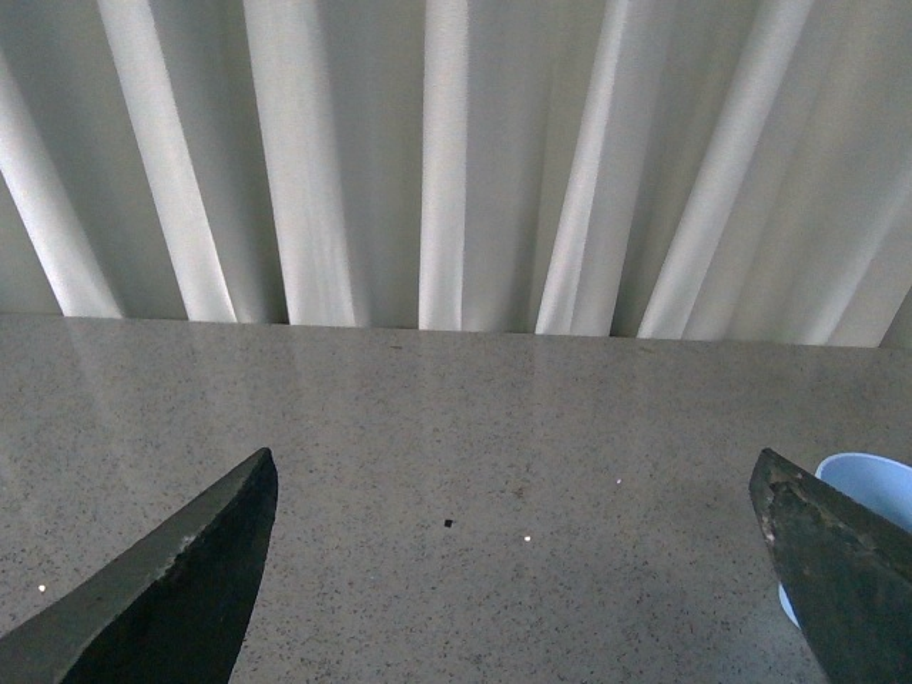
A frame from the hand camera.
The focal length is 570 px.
The sideways correction needed to align the end effector with the cup is 9.9 inches to the right.
Going by the hand-eye camera, the hand must shift toward the cup down.
Measured along the approach axis, the fingertips are short of the cup by 7.2 inches.
